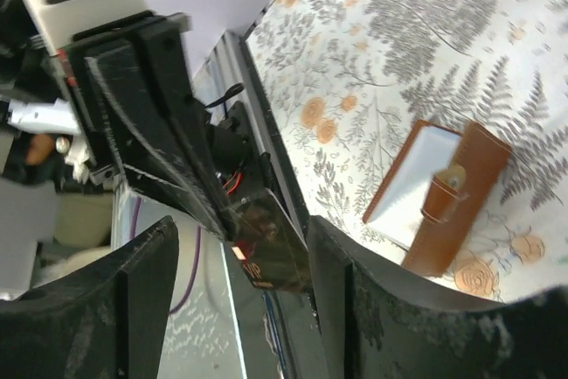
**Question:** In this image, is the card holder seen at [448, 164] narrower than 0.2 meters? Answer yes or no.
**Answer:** yes

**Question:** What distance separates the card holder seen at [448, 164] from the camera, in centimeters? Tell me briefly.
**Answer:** In this image, the depth of the card holder seen at [448, 164] is roughly 24.7 centimeters.

